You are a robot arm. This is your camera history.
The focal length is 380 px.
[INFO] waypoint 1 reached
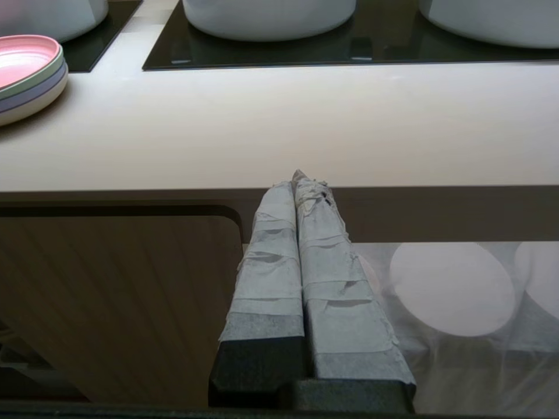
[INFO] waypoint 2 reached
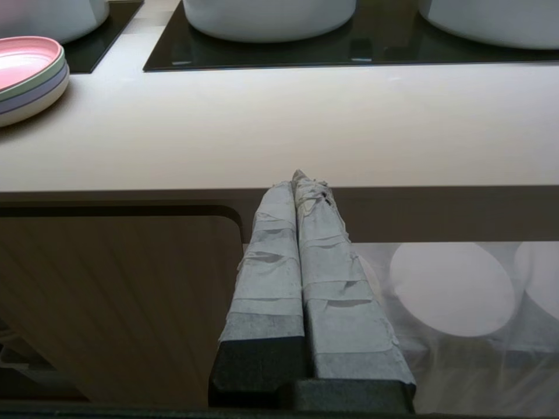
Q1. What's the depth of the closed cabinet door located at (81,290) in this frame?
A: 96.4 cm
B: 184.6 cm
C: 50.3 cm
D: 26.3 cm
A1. C

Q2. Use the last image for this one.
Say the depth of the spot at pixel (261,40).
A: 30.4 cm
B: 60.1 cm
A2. B

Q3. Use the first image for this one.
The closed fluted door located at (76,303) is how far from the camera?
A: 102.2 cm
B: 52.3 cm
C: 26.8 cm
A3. B

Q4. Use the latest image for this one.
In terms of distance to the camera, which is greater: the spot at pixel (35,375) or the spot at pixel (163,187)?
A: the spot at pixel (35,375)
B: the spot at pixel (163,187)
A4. A

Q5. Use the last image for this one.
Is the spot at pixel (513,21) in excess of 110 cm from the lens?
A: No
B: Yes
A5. A

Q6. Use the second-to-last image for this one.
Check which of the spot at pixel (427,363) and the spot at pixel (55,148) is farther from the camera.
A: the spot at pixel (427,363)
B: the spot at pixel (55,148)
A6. A

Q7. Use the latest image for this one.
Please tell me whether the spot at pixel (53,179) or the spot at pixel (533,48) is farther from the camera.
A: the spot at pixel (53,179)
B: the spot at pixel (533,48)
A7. B

